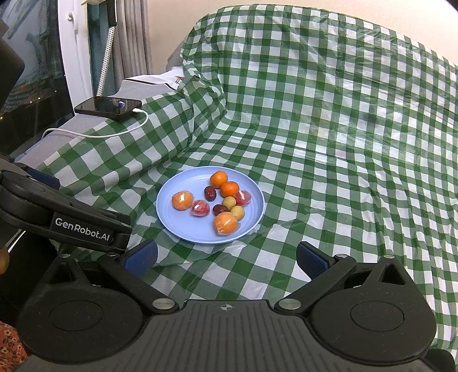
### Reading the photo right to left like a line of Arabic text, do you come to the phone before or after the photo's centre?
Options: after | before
after

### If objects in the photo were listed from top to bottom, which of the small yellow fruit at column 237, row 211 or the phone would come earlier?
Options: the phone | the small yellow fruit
the phone

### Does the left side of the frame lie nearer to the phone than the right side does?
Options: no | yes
yes

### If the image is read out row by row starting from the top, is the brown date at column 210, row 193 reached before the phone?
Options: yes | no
no

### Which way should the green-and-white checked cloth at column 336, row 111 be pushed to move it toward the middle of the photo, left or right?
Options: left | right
left

